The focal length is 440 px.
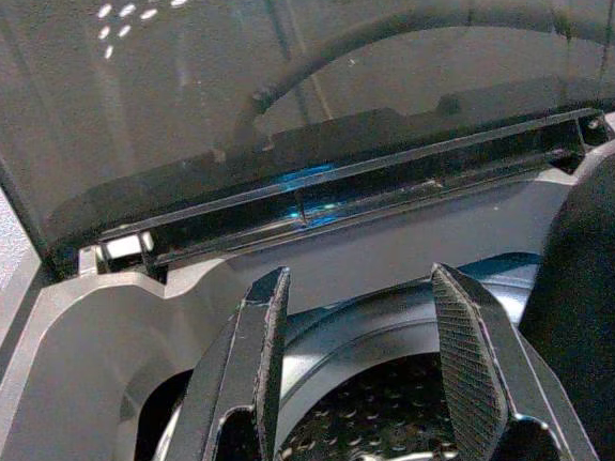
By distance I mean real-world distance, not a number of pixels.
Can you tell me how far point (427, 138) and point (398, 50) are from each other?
6.8 centimetres

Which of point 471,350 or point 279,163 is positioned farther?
point 279,163

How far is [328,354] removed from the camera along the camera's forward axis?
0.44 m

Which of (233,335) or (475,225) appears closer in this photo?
(233,335)

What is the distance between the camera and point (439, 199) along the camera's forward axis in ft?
1.01

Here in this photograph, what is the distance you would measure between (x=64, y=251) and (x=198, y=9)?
0.541ft

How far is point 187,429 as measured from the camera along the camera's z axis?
0.216 feet

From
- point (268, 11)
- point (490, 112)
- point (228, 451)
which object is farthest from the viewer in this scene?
point (490, 112)

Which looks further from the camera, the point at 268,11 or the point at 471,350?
the point at 268,11

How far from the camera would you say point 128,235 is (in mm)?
273

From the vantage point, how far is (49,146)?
0.24 metres

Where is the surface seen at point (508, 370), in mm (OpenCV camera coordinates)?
(34, 23, 73)

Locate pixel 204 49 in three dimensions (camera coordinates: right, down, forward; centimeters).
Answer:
(-5.7, -10.0, 23.8)

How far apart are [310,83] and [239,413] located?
0.23m

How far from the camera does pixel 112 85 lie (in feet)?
0.77

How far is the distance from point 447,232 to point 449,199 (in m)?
0.03

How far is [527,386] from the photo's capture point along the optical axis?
0.07 metres

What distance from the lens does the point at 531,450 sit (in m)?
0.07

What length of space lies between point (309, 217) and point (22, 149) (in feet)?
0.57

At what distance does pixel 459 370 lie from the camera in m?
0.09

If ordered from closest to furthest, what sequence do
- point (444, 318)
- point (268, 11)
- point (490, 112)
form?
1. point (444, 318)
2. point (268, 11)
3. point (490, 112)

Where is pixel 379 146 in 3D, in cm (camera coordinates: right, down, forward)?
(5.0, -5.9, 30.2)
